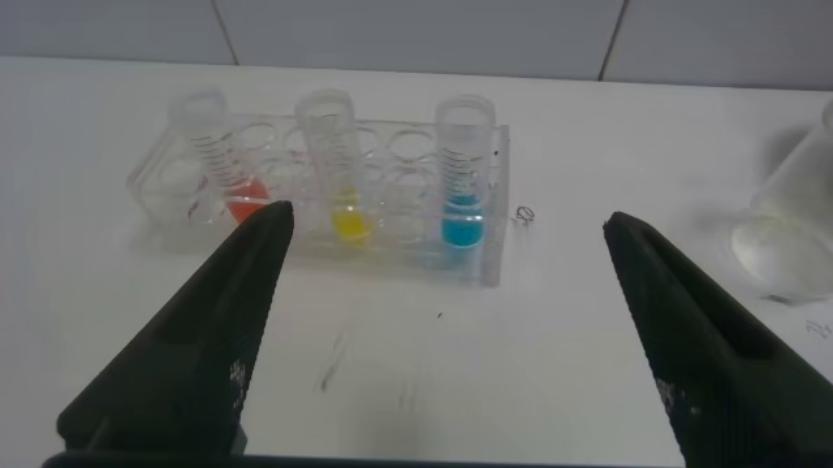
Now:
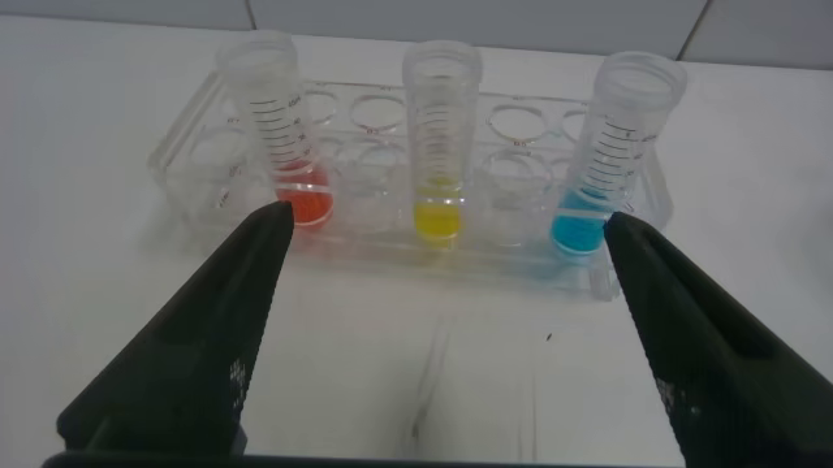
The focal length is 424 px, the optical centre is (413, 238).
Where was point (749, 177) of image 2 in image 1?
[637, 183]
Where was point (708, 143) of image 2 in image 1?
[609, 154]
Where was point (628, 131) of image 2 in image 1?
[457, 154]
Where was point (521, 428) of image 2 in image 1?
[405, 384]
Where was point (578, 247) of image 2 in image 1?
[459, 243]
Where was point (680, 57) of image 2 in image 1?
[600, 77]
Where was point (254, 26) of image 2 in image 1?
[236, 62]
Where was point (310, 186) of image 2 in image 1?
[247, 198]
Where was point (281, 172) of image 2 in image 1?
[225, 187]
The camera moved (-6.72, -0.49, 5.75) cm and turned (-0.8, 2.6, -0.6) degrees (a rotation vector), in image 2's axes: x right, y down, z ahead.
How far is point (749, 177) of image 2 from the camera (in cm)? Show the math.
Same point in image 1: (637, 183)
Lens distortion: small
Corrected for the turn = (637, 183) rotated by (0.8, -2.6, 0.6) degrees = (614, 180)
Disparity in x = 614 - 749 = -135 px
Pixels from centre = 614 - 413 = 201 px
Depth = (focal length · move right - pixels from centre · move ahead) / disparity = (424 · (-6.72) - 201 · 5.75) / (-135) = (-2849.28 - 1155.75) / (-135) = -4005.03 / (-135) = 29.7 cm
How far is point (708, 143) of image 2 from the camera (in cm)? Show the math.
Same point in image 1: (609, 154)
Lens distortion: small
Corrected for the turn = (609, 154) rotated by (0.8, -2.6, 0.6) degrees = (587, 151)
Disparity in x = 587 - 708 = -121 px
Pixels from centre = 587 - 413 = 174 px
Depth = (focal length · move right - pixels from centre · move ahead) / disparity = (424 · (-6.72) - 174 · 5.75) / (-121) = (-2849.28 - 1000.5) / (-121) = -3849.78 / (-121) = 31.8 cm
